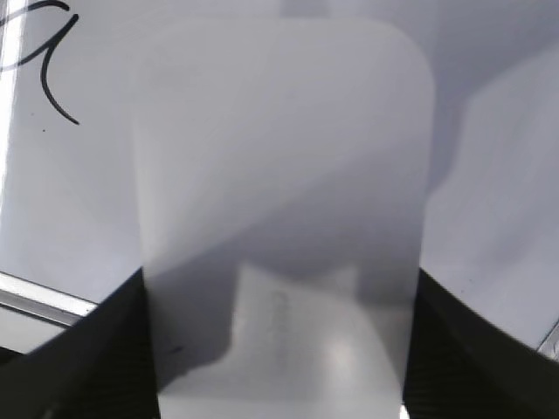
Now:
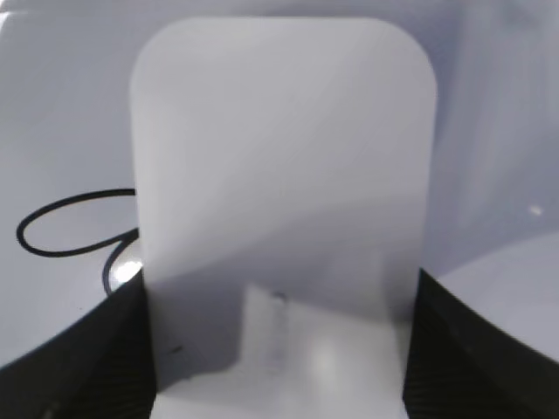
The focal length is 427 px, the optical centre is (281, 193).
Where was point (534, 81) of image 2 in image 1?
out of view
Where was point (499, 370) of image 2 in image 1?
on the gripper
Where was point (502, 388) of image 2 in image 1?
on the gripper
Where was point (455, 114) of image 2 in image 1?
out of view
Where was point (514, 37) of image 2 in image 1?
out of view
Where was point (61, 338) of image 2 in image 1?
on the gripper
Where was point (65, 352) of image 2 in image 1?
on the gripper
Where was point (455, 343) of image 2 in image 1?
on the gripper
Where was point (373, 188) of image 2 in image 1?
out of view
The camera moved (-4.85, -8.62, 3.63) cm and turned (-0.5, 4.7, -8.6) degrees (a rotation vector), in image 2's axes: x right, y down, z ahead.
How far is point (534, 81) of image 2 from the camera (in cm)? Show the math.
Same point in image 1: out of view, so can't triangulate
Depth by eye ≈ 11.7 cm
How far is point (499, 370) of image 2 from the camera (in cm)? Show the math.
Same point in image 1: it moves with the camera, so can't triangulate
Depth by eye ≈ 6.9 cm
